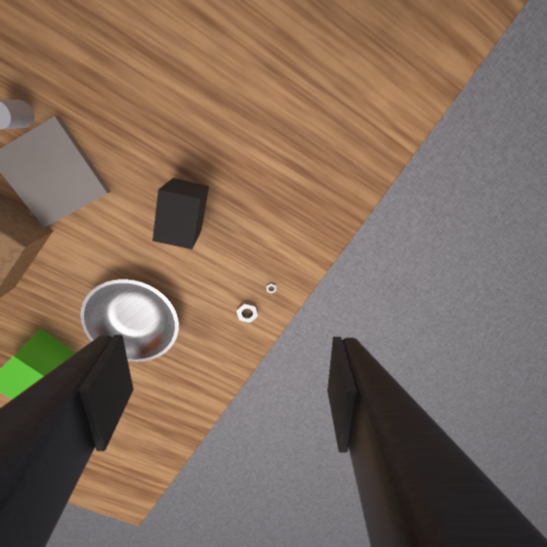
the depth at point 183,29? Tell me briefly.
It's roughly 282 millimeters from the lens.
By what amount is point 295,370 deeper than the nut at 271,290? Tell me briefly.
Looks like 1151 millimeters.
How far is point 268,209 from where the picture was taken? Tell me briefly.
Maybe 342 millimeters.
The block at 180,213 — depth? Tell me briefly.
Its depth is about 289 millimeters.
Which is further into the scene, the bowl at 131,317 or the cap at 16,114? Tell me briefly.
Looks like the bowl.
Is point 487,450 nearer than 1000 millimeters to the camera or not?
nope
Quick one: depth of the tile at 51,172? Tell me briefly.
Roughly 315 millimeters from the viewpoint.
